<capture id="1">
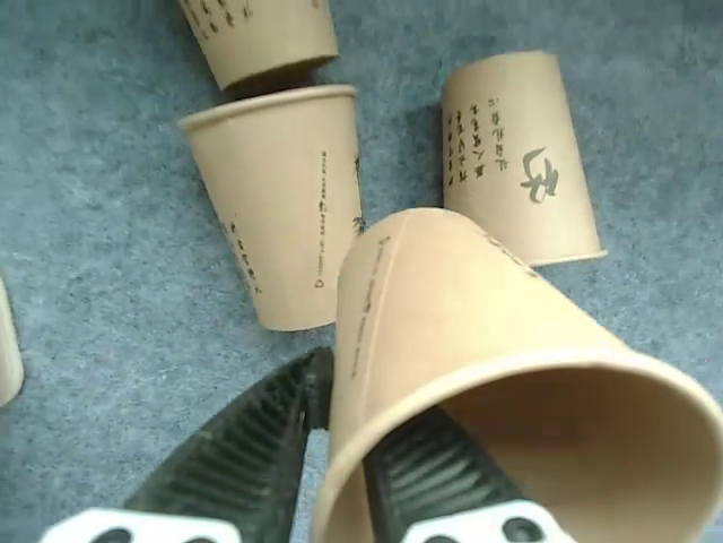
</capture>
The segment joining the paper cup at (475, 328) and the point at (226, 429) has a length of 5.0 centimetres.
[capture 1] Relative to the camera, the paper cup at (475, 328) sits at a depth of 8.5 centimetres.
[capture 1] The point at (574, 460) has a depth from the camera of 12.8 centimetres.
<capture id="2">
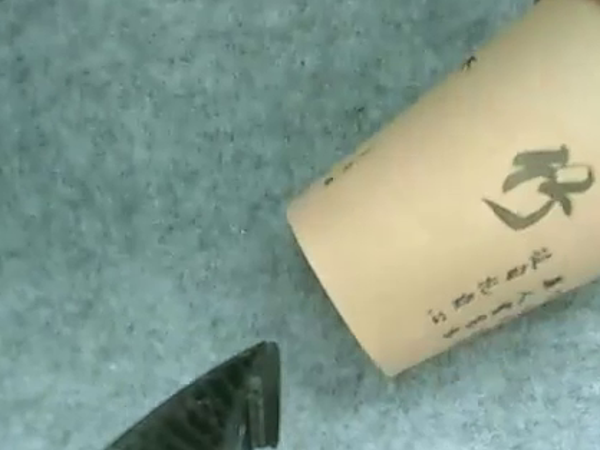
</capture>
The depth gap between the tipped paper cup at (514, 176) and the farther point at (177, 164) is 7.1 centimetres.
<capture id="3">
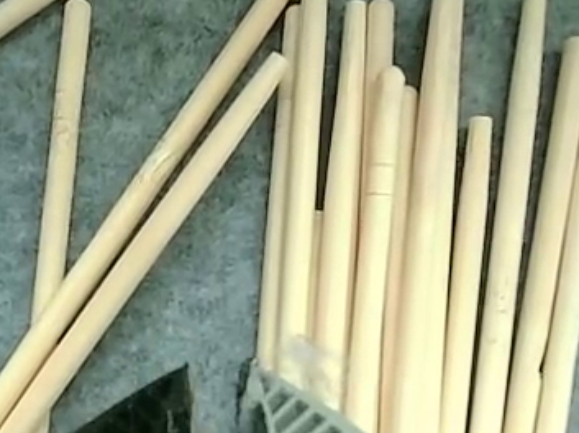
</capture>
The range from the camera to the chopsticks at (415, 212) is 14.4 centimetres.
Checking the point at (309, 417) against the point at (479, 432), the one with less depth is the point at (309, 417).
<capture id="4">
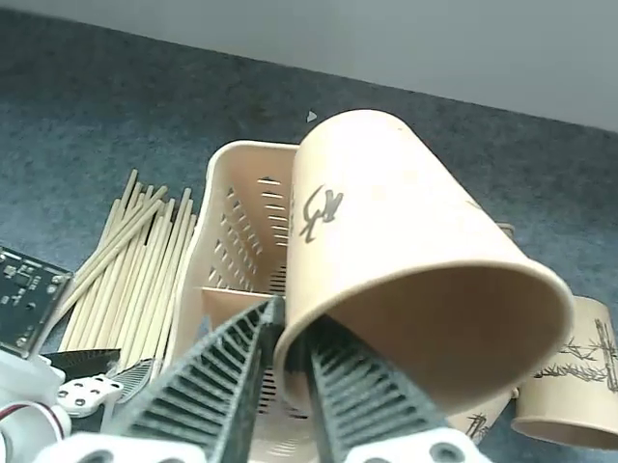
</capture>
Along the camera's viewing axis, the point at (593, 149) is 42.8 centimetres out.
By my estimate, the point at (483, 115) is 45.2 centimetres from the camera.
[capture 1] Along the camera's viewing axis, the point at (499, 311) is 8.9 centimetres out.
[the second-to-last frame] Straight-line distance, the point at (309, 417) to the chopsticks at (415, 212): 4.8 centimetres.
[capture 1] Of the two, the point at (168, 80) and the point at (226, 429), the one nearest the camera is the point at (226, 429).
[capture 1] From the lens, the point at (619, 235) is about 29.3 centimetres away.
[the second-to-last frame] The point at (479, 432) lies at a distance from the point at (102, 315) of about 7.4 centimetres.
